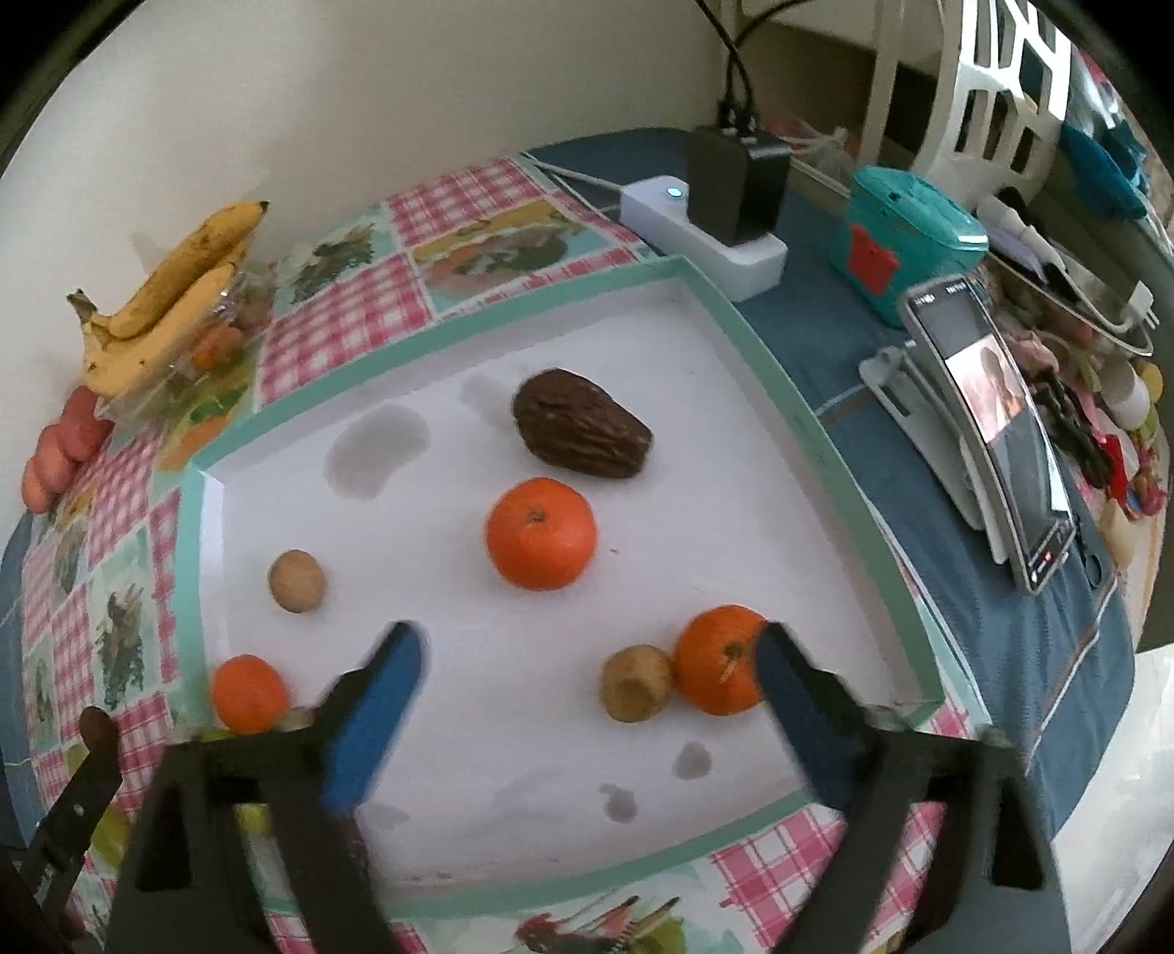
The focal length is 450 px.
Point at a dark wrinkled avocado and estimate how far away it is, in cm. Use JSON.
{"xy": [580, 434], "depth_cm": 16.3}
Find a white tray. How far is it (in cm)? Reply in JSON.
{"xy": [800, 414], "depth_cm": 16.2}
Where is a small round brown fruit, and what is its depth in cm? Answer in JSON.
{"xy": [296, 579], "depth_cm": 15.3}
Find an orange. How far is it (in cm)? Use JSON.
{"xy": [720, 658], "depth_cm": 12.5}
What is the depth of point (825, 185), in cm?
29.8
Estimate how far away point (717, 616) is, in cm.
13.5
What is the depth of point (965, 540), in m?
0.16
